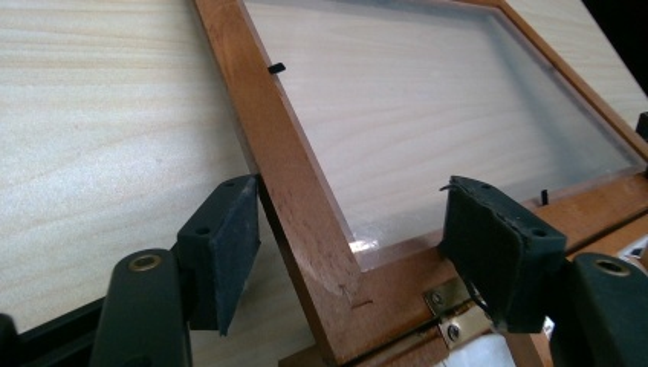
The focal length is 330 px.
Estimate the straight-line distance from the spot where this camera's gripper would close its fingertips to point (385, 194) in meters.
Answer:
0.053

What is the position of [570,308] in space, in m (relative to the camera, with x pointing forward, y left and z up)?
(0.061, -0.046, -0.023)

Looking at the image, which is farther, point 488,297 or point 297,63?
point 297,63

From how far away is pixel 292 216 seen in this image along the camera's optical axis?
0.092 metres

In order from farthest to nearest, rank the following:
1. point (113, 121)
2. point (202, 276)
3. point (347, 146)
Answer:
point (347, 146) → point (113, 121) → point (202, 276)

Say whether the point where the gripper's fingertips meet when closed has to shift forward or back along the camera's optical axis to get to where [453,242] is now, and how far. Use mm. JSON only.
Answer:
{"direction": "back", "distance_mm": 25}

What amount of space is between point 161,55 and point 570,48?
40.0 centimetres

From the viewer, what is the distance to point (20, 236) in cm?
9.8

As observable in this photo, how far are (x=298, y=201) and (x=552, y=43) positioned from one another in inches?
14.39

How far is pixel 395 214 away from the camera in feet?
0.526

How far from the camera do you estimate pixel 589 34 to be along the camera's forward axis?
38.6 centimetres

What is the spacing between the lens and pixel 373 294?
8.7cm

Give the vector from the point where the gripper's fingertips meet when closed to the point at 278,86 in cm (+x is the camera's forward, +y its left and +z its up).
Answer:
(0.8, 2.6, 4.3)

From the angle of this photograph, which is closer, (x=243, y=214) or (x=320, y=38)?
(x=243, y=214)

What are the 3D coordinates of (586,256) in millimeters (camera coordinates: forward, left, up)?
(64, -51, -14)

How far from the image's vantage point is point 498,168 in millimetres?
210

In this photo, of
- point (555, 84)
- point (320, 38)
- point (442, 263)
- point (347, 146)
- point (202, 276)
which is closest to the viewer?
point (202, 276)

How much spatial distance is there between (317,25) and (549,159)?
19.2 cm

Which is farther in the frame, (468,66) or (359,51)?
(468,66)

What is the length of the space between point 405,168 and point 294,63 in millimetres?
80

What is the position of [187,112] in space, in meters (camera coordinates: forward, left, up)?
(0.135, 0.056, 0.029)

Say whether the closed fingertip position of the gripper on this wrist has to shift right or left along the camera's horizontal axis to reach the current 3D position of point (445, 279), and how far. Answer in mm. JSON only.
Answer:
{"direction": "right", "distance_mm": 25}

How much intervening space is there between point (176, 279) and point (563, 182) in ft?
0.878

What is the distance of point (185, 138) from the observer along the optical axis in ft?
0.429

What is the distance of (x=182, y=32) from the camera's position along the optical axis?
14.9 centimetres

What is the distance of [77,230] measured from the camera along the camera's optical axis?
0.104 m

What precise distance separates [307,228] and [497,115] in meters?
0.201
